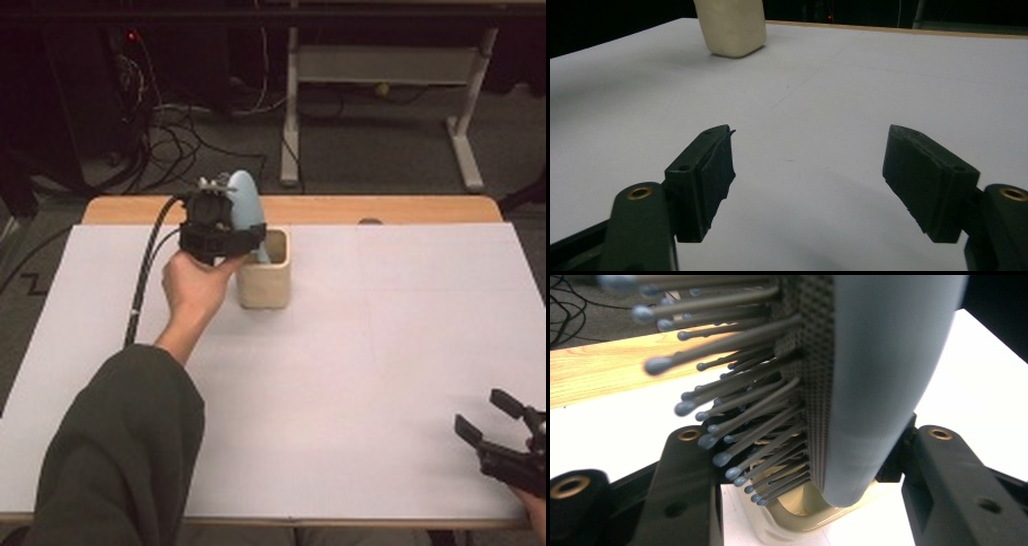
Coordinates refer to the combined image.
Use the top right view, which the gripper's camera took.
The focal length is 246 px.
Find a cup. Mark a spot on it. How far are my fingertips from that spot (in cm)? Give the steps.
Where the fingertips would meet: at (807, 154), depth ≈ 11.2 cm
Cup: at (730, 26), depth ≈ 33.8 cm
Forward = object depth − fingertip depth = 33.8 − 11.2 = 22.6 cm
Right of the fingertips ≈ -8.8 cm
Down from the fingertips ≈ -16.0 cm
Total distance = √(forward² + right² + down²) = √(22.6² + (-8.8)² + (-16.0)²) = 29.1 cm
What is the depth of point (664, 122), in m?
0.252
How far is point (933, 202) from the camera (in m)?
0.075
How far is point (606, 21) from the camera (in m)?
0.727
